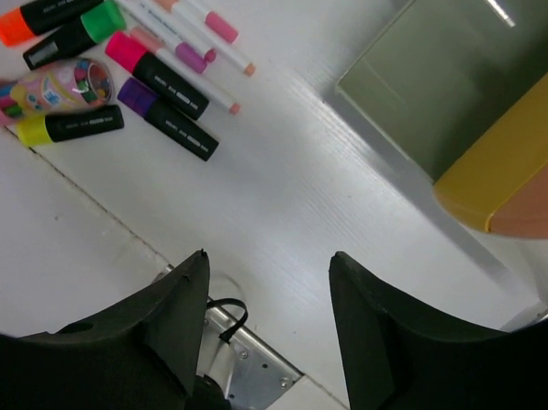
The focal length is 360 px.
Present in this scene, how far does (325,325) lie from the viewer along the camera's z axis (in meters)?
0.407

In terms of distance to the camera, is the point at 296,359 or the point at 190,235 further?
the point at 296,359

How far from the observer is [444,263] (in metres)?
0.379

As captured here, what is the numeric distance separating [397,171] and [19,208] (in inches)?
15.77

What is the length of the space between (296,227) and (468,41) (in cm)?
23.6

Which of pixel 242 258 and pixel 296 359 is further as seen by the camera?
pixel 296 359

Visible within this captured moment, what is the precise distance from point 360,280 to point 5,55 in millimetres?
418

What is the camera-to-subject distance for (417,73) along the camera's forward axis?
334 millimetres

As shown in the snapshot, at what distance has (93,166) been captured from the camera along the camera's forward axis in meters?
0.377

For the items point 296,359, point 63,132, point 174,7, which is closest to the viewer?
point 174,7

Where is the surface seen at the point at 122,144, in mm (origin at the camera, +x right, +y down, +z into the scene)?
(-155, -62, 369)

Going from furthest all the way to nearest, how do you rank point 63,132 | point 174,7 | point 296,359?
point 296,359
point 63,132
point 174,7

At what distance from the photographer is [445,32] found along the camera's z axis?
12.76 inches

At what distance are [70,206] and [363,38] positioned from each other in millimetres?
342

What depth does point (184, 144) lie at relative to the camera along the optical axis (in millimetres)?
355

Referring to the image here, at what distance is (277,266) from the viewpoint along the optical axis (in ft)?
1.286

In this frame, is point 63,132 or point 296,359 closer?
point 63,132

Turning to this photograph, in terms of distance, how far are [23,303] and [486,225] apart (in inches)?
18.70

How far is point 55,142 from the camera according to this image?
0.364 metres

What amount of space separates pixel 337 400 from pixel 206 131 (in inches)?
13.66

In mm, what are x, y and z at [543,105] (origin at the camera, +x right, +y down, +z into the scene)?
(164, -60, 216)

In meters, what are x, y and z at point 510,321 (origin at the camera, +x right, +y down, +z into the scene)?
(0.260, 0.128, 0.390)

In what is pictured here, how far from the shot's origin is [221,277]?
40.0cm
